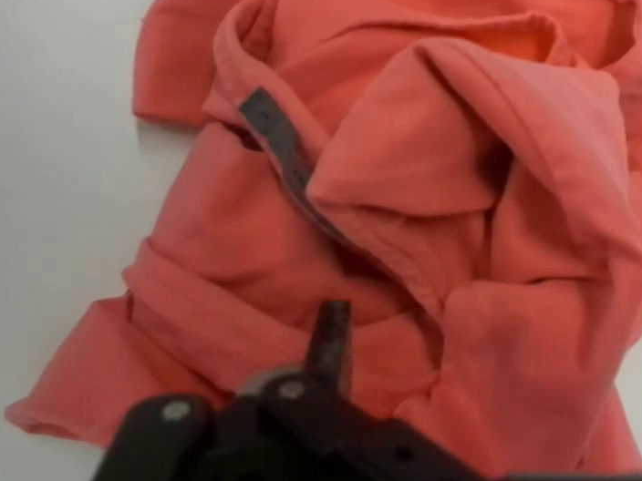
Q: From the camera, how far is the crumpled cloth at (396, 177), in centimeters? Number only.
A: 17.3
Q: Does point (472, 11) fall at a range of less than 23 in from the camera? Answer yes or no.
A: yes
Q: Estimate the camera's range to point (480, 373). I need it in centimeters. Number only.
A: 18.6
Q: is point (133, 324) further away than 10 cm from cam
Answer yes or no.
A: yes
